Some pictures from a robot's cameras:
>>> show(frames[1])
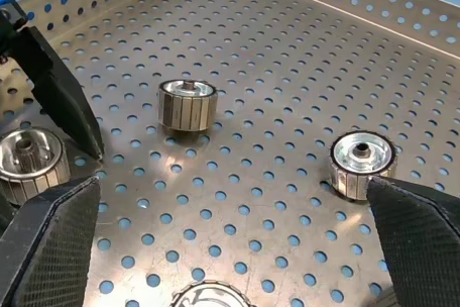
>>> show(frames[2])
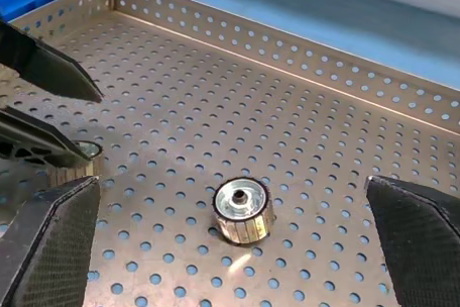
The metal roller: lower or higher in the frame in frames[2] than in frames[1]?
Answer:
Lower.
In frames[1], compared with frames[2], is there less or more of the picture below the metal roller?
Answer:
More.
